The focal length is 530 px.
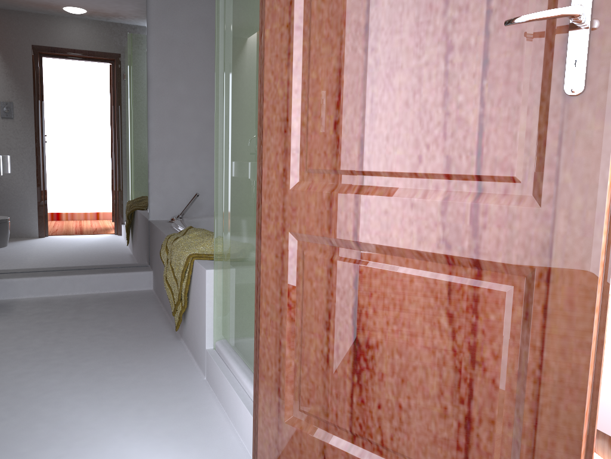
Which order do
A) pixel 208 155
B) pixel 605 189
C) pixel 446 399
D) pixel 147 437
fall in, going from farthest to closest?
pixel 208 155 > pixel 147 437 > pixel 446 399 > pixel 605 189

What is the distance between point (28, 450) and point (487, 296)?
146 cm

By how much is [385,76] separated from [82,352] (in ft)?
6.71

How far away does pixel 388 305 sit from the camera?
0.97 metres

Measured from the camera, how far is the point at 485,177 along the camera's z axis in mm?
834

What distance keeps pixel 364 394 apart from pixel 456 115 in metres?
0.55

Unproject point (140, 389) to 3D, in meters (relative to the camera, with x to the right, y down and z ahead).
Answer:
(-0.64, 0.62, 2.04)

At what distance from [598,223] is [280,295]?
25.2 inches

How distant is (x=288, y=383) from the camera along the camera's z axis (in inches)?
45.7

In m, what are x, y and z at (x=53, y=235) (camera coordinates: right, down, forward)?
(-1.64, 0.04, 3.46)

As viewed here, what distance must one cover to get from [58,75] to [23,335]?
1681mm

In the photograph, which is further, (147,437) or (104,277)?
(104,277)

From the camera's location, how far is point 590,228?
28.9 inches

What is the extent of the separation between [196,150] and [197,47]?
2.32 feet

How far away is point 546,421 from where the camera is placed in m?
0.79

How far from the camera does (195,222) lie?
11.7ft

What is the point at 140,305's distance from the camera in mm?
3204

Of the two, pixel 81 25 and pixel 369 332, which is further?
pixel 81 25

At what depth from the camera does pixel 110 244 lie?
3.60 metres

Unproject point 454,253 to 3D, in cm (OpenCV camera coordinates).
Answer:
(25, 4, 87)

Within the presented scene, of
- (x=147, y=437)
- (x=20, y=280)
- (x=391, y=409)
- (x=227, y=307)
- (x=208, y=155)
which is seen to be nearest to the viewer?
(x=391, y=409)

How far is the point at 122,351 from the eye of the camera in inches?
95.9

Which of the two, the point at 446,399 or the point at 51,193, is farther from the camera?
the point at 51,193
